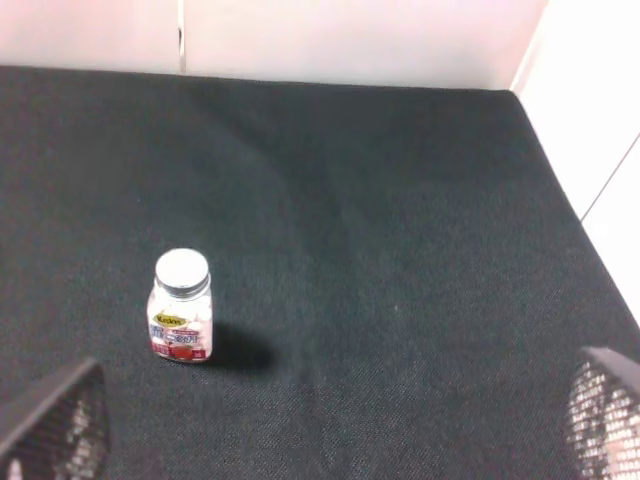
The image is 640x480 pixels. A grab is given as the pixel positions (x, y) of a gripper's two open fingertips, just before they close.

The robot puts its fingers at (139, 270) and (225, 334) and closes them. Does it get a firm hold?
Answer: Yes

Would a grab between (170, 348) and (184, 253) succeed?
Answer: Yes

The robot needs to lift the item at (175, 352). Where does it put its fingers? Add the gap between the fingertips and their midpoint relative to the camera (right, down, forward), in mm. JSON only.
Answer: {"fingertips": [[130, 291], [230, 308]], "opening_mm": 64, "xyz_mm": [-86, 35, 382]}

